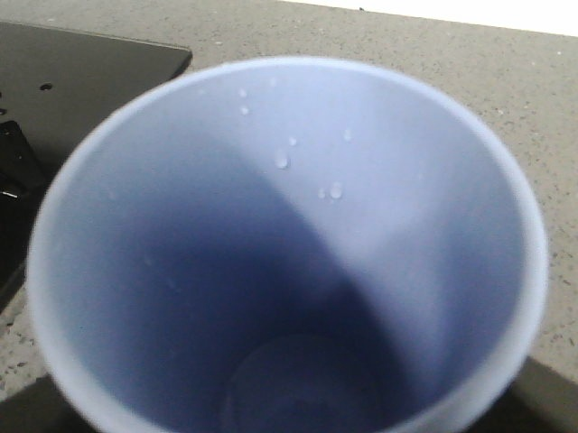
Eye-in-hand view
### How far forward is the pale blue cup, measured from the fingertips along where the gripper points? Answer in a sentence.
The pale blue cup is 1.1 in ahead.

